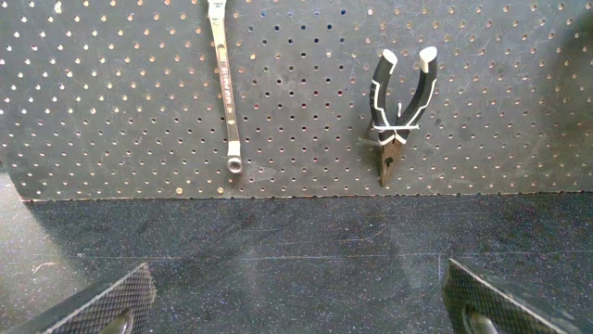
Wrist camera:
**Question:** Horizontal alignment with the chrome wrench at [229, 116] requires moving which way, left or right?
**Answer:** Left!

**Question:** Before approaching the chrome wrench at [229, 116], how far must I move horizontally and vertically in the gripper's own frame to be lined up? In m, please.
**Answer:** To line the gripper up with the chrome wrench at [229, 116] in its own frame, it should move 0.082 m to the left and 0.022 m down.

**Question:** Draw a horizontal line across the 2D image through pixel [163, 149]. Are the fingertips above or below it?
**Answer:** In the 2D image, the fingertips are below pixel [163, 149].

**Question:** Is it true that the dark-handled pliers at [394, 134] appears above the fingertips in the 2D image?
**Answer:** Yes.

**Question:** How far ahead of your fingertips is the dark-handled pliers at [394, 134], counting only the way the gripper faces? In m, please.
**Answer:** That'd be 0.225 m.

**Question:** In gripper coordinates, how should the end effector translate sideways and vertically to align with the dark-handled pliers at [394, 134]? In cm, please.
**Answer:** It's 9.2 cm to the right and 3.2 cm down.

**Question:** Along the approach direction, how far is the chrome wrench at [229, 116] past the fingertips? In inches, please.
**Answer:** About 9.5 in along the axis.

